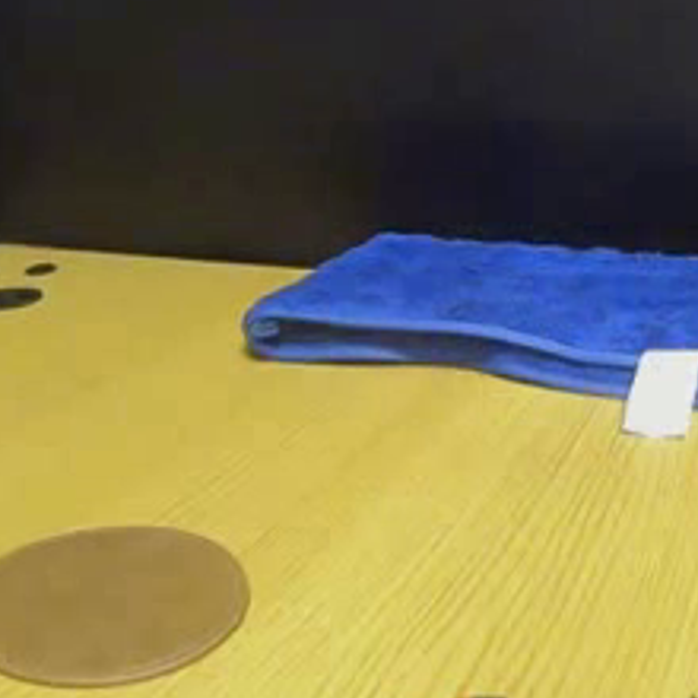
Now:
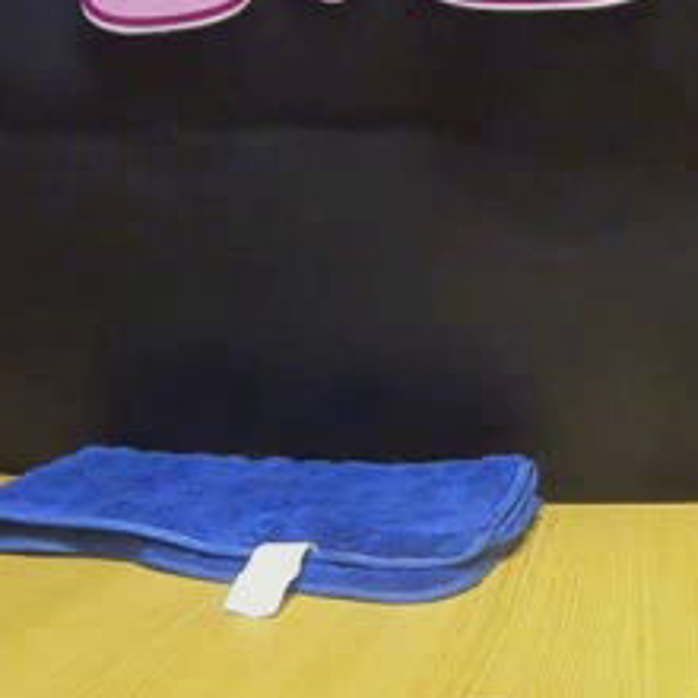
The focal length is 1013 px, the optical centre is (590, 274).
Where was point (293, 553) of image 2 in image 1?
[688, 363]
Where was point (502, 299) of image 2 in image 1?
out of view
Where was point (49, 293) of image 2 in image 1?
[363, 73]
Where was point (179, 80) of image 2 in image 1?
out of view
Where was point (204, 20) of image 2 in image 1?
out of view
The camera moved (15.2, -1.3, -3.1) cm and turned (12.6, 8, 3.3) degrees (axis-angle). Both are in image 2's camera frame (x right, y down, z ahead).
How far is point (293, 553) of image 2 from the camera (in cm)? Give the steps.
Same point in image 1: (688, 363)
Lens distortion: too large to triangulate
Depth ≈ 54.3 cm
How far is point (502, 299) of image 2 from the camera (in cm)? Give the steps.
Same point in image 1: out of view, so can't triangulate
Depth ≈ 68.2 cm
